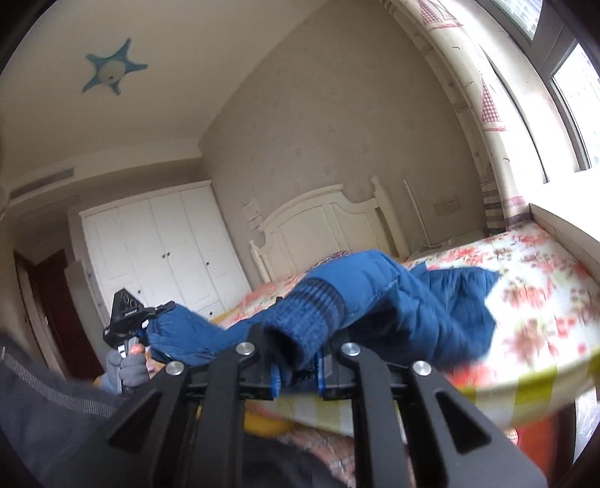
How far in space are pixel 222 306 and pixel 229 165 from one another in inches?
62.27

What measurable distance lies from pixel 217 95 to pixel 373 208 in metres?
2.086

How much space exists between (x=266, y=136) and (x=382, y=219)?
1.292 m

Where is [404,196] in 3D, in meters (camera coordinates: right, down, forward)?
(0.667, -0.315, 1.359)

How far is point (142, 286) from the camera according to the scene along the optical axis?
1925mm

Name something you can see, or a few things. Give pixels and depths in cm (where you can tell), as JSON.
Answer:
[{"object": "blue padded jacket", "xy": [420, 300]}, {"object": "white headboard", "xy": [318, 222], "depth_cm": 181.8}, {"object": "curtain", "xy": [483, 98]}, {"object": "floral bed", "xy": [540, 270]}, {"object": "white wardrobe", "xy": [157, 248], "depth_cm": 214.0}]

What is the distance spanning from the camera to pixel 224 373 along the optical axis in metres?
0.068

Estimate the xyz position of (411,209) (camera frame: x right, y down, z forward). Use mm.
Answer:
(712, -230, 1353)

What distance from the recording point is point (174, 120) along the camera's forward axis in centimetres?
214.7

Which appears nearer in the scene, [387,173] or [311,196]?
[387,173]

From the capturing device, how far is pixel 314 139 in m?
1.663

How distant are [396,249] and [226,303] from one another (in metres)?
1.900

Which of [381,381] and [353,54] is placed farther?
[353,54]

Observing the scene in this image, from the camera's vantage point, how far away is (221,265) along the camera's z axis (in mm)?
2583

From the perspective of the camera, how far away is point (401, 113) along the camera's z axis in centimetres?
119.0

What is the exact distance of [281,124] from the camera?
5.947 ft

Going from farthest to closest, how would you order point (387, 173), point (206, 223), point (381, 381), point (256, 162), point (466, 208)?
point (206, 223), point (256, 162), point (387, 173), point (466, 208), point (381, 381)

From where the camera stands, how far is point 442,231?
4.113 feet
